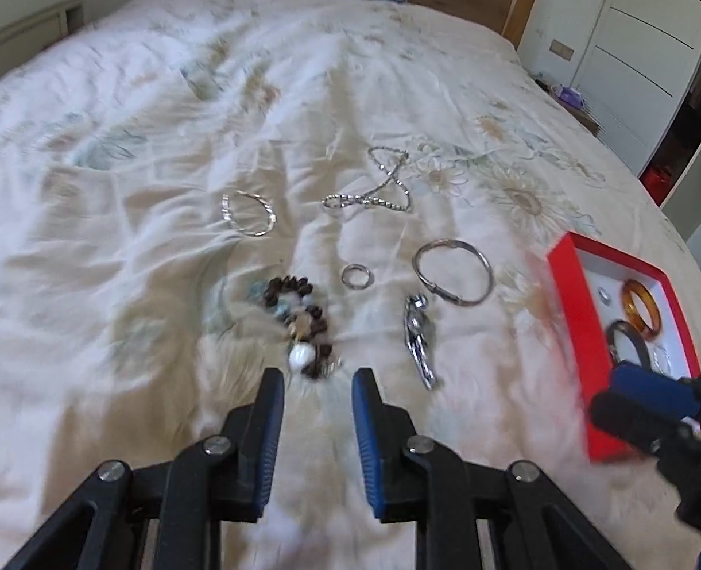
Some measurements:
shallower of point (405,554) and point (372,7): point (405,554)
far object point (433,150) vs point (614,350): point (433,150)
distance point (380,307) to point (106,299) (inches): 7
